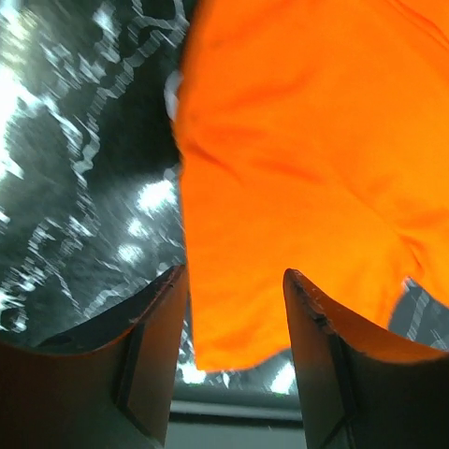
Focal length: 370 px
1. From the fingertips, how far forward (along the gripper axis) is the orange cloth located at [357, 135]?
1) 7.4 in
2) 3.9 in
2
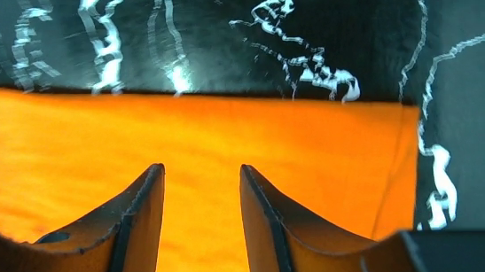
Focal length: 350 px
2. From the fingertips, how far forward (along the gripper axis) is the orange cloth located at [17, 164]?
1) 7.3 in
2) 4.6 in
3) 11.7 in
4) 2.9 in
4
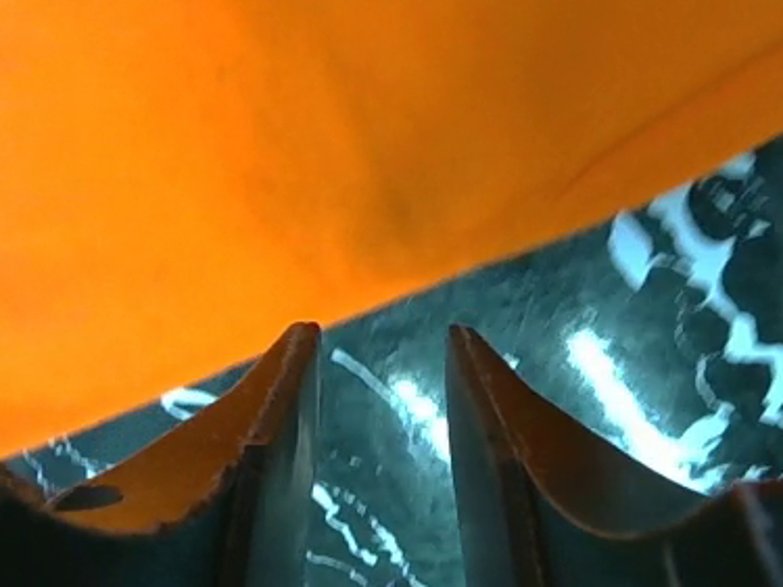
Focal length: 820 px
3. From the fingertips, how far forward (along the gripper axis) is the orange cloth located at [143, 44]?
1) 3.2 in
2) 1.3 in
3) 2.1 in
2
